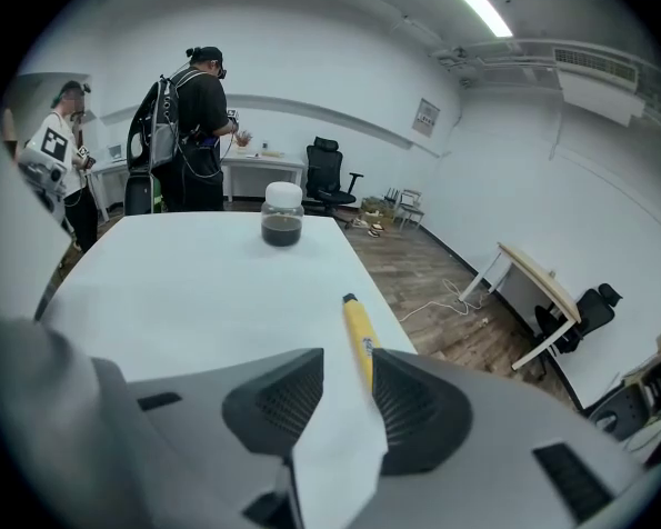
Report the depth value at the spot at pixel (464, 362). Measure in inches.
37.0

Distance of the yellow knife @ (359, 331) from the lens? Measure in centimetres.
19.2

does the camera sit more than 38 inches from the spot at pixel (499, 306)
Yep.

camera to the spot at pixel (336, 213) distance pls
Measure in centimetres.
262.5

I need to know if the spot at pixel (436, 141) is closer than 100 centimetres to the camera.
Nope.

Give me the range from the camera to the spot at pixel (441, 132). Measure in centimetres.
214.1

